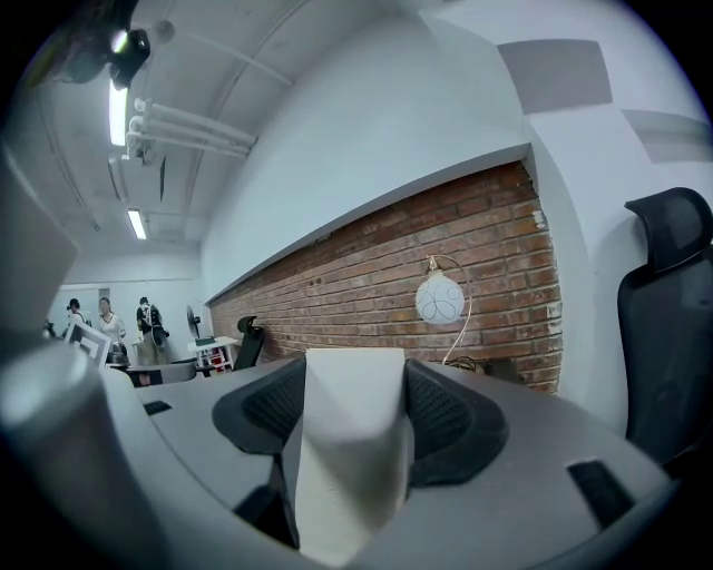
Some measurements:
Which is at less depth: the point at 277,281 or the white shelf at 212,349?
Closer: the point at 277,281
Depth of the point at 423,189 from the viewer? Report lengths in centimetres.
Somewhere near 55.7 centimetres.
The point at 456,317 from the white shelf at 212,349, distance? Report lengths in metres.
That's roughly 2.566 metres.
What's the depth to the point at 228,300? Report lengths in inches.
Somewhere near 87.5 inches.
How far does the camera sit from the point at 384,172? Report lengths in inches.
Around 21.8 inches.
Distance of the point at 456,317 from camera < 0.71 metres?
yes
